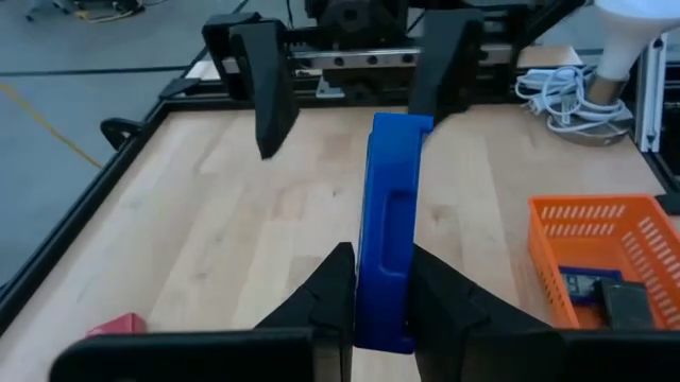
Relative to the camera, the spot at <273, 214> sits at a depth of 44 cm.
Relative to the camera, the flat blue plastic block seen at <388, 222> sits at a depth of 9 cm.
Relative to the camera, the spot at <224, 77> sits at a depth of 23 cm.
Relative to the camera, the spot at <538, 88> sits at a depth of 49 cm.
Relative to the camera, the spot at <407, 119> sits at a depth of 9 cm.
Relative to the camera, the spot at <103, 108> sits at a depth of 234 cm.
